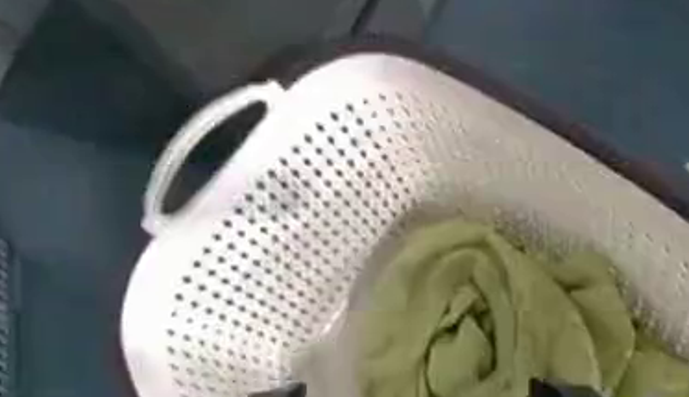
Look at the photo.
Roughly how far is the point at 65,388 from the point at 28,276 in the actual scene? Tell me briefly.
Somewhere around 139 mm.
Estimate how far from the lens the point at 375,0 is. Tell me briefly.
Looks like 498 mm.
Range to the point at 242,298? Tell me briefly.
About 402 mm.
